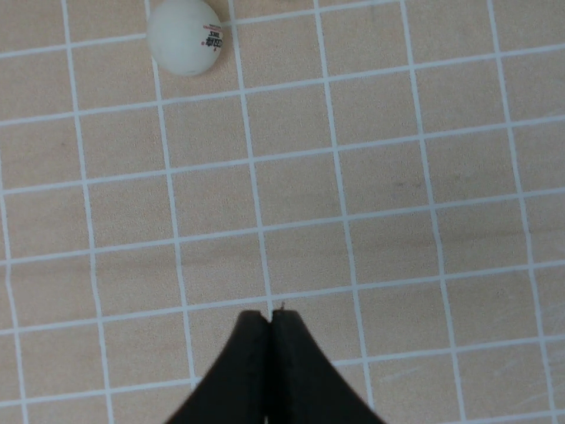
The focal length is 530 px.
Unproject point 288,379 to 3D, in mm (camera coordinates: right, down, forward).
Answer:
(1, 27, 86)

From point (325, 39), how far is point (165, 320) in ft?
0.598

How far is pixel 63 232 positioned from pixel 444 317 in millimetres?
217

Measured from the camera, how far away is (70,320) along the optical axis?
29.2 centimetres

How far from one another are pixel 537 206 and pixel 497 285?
49mm

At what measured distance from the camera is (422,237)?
0.298 metres

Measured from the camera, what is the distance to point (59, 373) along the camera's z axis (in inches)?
11.41

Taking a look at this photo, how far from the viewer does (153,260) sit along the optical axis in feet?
0.969

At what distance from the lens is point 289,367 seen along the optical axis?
0.089m

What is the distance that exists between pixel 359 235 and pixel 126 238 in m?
0.131

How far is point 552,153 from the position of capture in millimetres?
302

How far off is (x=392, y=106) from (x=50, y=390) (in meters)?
0.248

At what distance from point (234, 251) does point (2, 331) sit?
13.7 cm

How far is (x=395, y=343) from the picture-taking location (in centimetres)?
29.4

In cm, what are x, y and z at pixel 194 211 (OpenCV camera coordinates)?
(-5.0, 0.0, 29.7)

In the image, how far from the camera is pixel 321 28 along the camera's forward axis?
306 millimetres

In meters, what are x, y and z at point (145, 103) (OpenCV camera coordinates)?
(-0.078, -0.062, 0.301)

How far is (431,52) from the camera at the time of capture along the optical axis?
1.001ft
